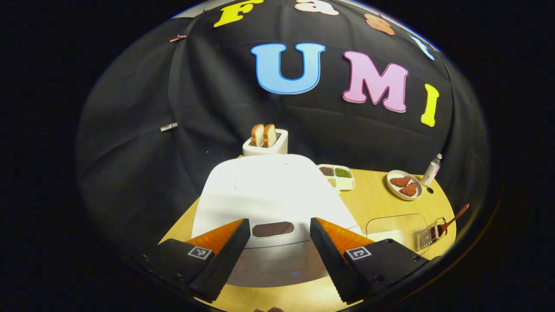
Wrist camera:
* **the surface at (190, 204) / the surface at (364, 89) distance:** 124.0 centimetres
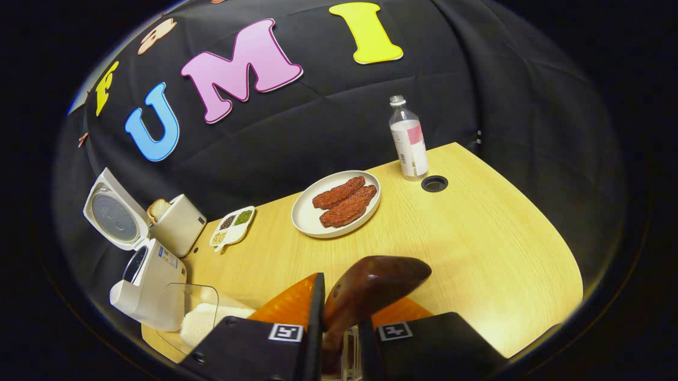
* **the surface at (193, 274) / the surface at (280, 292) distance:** 34.4 centimetres
